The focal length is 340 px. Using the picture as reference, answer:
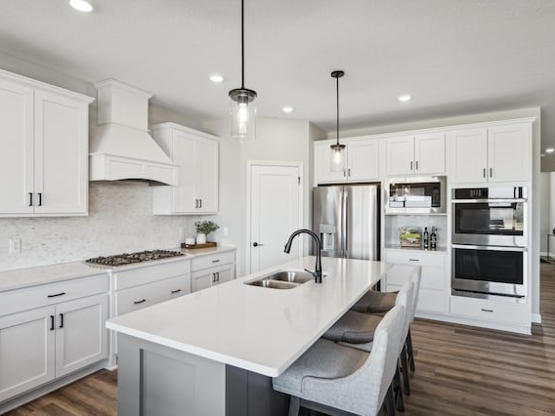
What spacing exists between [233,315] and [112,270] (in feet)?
5.52

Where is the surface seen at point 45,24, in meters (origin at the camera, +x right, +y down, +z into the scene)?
(-1.58, -1.25, 2.31)

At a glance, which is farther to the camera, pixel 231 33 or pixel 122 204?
pixel 122 204

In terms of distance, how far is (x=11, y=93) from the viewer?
2.51 metres

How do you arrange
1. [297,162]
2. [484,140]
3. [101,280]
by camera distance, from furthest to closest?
[297,162]
[484,140]
[101,280]

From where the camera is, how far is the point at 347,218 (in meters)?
4.57

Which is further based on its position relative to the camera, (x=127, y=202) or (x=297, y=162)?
(x=297, y=162)

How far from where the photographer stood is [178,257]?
3585 mm

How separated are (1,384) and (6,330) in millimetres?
359

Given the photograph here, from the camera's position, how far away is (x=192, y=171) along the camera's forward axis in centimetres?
429

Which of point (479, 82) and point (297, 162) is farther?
point (297, 162)

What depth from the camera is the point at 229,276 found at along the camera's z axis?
14.7 ft

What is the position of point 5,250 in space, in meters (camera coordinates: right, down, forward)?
(-2.18, 0.34, 2.72)

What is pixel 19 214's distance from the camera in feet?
8.41

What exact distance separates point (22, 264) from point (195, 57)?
88.3 inches

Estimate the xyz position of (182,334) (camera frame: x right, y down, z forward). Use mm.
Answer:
(-401, 532, 1438)

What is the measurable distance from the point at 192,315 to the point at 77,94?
236 centimetres

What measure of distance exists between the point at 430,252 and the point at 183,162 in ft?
10.6

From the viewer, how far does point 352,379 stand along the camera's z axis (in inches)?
58.1

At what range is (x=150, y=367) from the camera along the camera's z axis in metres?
1.55

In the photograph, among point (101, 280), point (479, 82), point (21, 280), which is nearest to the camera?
point (21, 280)

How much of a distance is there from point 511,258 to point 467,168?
3.66ft

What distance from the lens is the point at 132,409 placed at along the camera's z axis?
5.21ft
